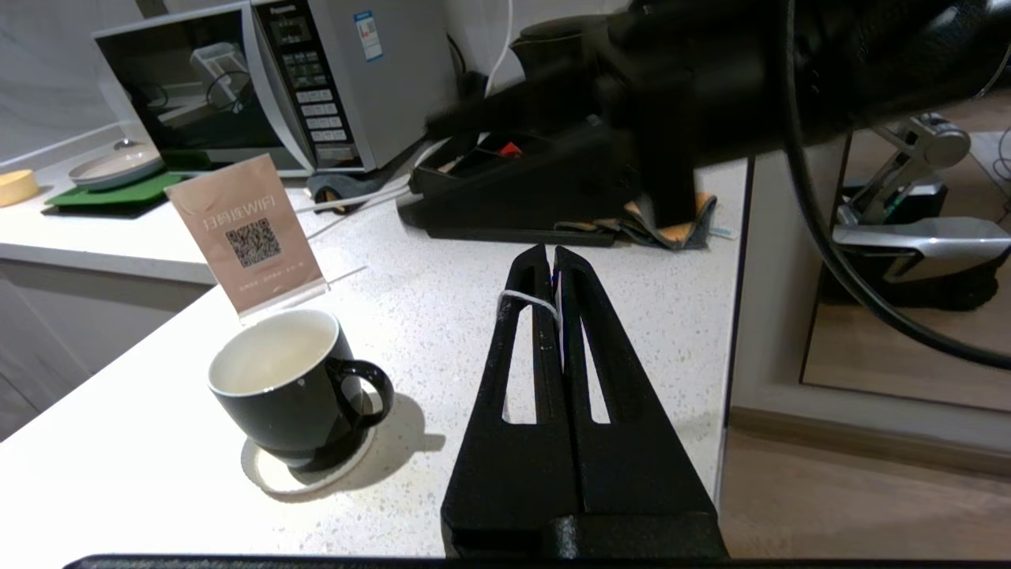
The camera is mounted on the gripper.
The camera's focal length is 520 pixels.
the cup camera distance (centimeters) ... 32.4
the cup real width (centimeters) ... 11.8
